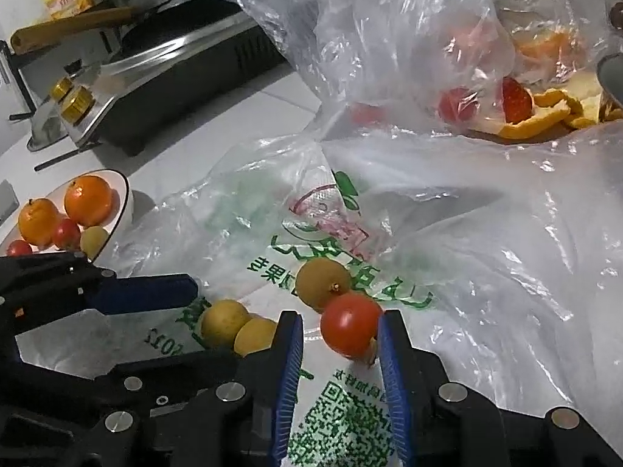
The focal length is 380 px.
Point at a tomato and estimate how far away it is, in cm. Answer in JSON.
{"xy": [349, 320], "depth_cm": 15.3}
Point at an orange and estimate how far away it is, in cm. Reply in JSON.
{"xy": [89, 199], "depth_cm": 25.2}
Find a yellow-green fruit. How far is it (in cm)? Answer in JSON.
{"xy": [254, 336], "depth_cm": 15.5}
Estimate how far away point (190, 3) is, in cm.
42.2
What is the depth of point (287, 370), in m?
0.092
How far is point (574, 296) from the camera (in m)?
0.095
